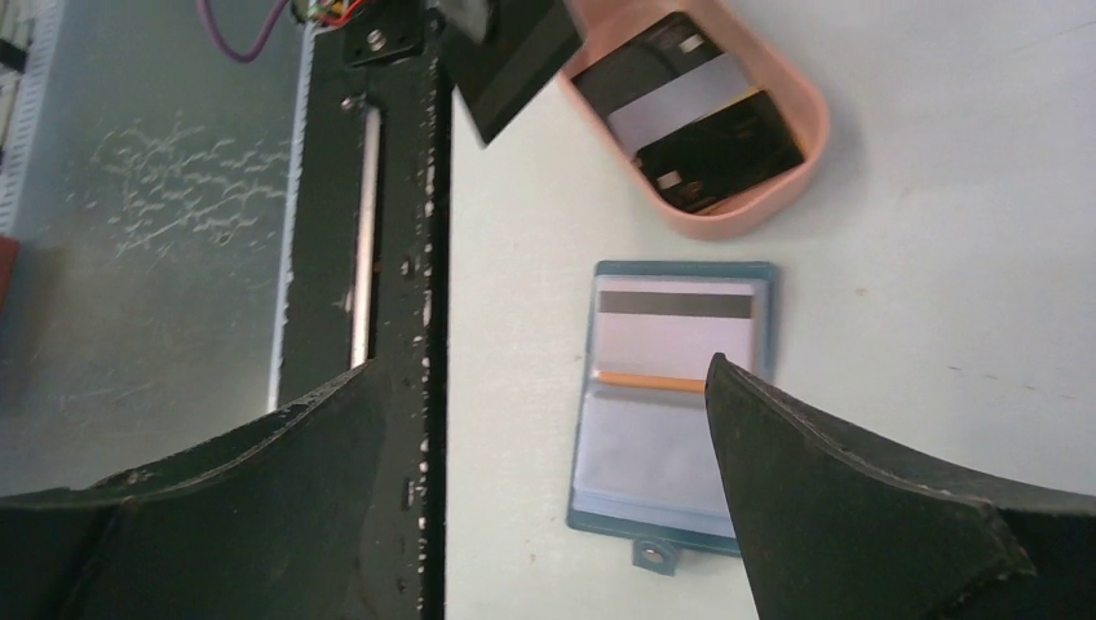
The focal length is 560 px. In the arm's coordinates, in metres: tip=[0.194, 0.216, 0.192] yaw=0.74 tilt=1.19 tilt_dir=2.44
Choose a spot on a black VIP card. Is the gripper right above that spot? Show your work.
Black VIP card: at (671, 48)
Where the gripper would land: (637, 423)
Error right in the image ≈ 0.032 m
Error up in the image ≈ 0.237 m
Image right, in the arm's axes = (cos(yaw), sin(yaw)) = (cos(0.74), sin(0.74)) = (0.738, 0.674)
Image up, in the arm's axes = (-sin(yaw), cos(yaw)) = (-0.674, 0.738)
Move = error right × image right + error up × image up = 0.032 × (0.738, 0.674) + 0.237 × (-0.674, 0.738) = (-0.136, 0.196) m
Target = tip + move = (0.194, 0.216) + (-0.136, 0.196) = (0.058, 0.412) m
Length of the move = √((-0.136)² + 0.196²) = 0.239 m
Lined up (within 0.02 m)? 0.239 ≥ 0.02, so no
